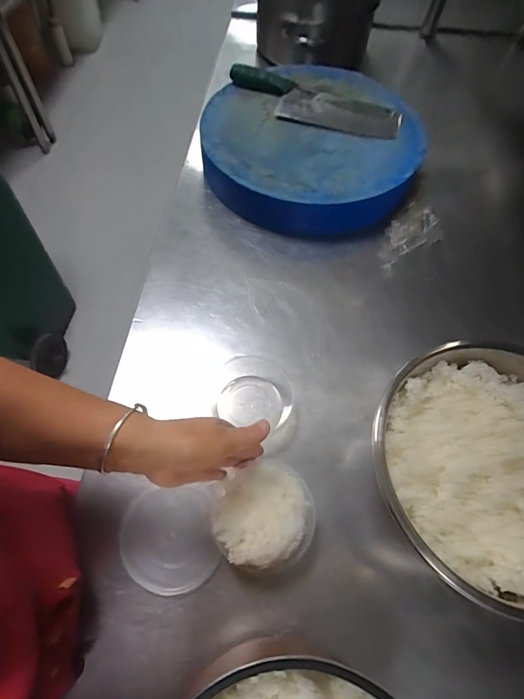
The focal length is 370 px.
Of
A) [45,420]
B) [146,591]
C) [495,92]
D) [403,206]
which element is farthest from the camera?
[495,92]

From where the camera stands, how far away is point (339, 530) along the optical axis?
462mm

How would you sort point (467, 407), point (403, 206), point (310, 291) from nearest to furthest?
point (467, 407)
point (310, 291)
point (403, 206)

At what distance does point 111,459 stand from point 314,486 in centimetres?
27.3

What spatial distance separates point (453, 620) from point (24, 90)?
2564 millimetres

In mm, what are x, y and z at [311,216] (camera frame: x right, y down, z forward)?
(91, -244, 695)

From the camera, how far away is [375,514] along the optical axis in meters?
0.468

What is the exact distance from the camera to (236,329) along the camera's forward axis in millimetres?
614

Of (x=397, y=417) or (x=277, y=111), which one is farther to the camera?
(x=277, y=111)

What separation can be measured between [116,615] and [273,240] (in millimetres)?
625

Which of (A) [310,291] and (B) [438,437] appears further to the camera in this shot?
(A) [310,291]

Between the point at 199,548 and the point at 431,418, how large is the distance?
0.319 m

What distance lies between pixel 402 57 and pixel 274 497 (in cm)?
125.6

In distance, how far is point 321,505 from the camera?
0.473m

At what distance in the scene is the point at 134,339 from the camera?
0.592m

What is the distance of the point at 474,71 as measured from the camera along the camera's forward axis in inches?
43.22

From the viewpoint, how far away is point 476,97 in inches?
45.14

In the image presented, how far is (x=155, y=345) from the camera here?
59.1cm

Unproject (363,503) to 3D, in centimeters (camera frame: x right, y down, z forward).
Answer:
(13.0, 19.9, 47.3)

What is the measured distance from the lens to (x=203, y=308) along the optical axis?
2.060 ft

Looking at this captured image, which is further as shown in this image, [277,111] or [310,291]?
[277,111]

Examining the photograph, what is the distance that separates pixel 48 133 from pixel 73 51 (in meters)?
0.567

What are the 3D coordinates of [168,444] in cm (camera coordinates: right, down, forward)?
(-8.4, 8.5, 32.5)
